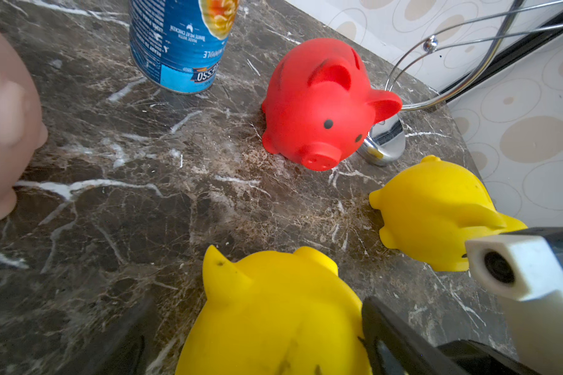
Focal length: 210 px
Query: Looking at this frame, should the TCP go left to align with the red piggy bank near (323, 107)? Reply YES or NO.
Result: NO
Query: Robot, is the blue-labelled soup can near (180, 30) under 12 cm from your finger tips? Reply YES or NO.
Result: NO
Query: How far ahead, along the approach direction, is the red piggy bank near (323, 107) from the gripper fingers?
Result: 11.6 cm in the pointing direction.
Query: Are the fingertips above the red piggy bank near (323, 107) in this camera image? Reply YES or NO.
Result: NO.
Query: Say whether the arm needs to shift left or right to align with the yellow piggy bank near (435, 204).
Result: Going by the photo, right.
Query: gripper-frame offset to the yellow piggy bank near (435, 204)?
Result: The TCP reaches the yellow piggy bank near (435, 204) after a tool-frame translation of 18.5 cm right, 2.4 cm down and 12.6 cm forward.
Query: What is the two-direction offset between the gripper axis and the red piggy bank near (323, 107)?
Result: Aligning the claw with the red piggy bank near (323, 107) in the gripper's frame takes 5.3 cm right and 6.6 cm up.
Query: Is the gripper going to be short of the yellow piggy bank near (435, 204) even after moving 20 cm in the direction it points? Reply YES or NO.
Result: NO
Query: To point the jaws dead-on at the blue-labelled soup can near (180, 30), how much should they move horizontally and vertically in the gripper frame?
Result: It's 5.8 cm left and 11.6 cm up in the gripper's frame.
